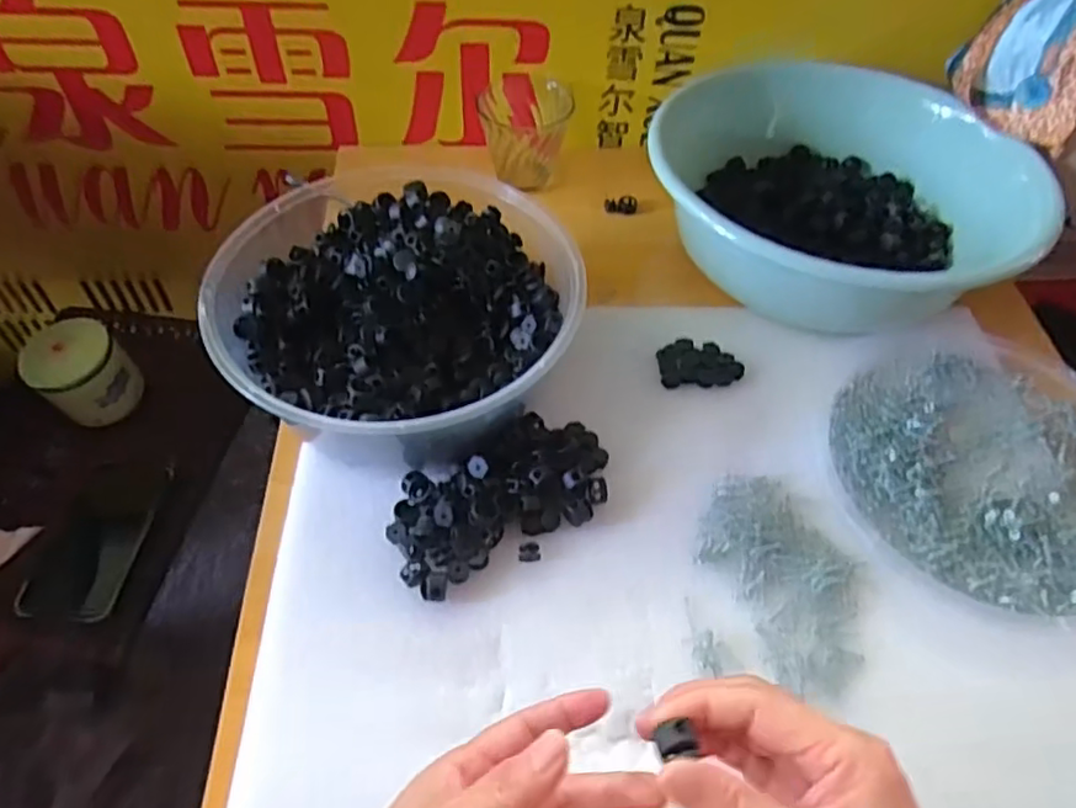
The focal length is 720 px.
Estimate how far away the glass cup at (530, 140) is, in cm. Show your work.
Endpoints: (526, 75), (526, 191)
True span ≈ 11.3 cm
Apparent span = 191 − 75 = 116 px
Depth = focal length × true span ÷ apparent span = 720 × 11.3 ÷ 116 = 70.1 cm
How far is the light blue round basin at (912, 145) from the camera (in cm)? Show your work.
Endpoints: (661, 185), (1061, 187)
True span ≈ 34.3 cm
Apparent span = √((1061 − 661)² + (187 − 185)²) = 400 px
Depth = focal length × true span ÷ apparent span = 720 × 34.3 ÷ 400 = 61.7 cm
